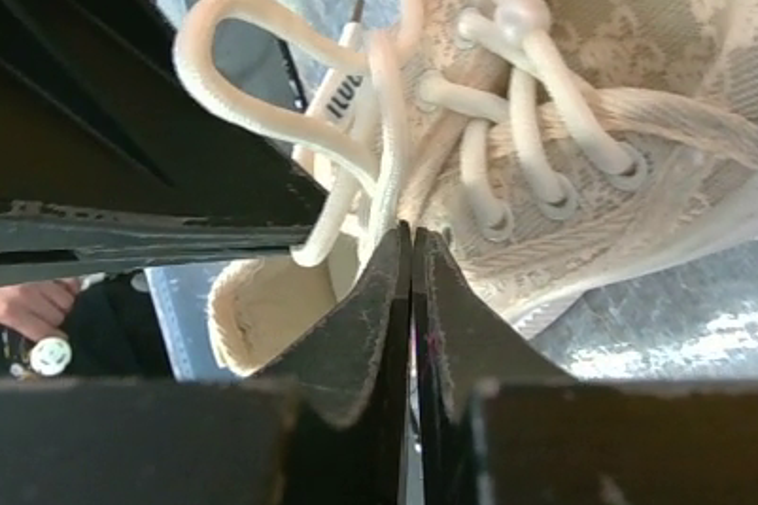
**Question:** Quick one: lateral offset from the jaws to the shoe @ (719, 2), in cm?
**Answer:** 5.0 cm right

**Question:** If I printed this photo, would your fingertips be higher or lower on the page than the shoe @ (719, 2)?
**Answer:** lower

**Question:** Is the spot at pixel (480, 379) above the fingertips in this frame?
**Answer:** no

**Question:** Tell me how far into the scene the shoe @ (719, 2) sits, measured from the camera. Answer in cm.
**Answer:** ~11.9 cm

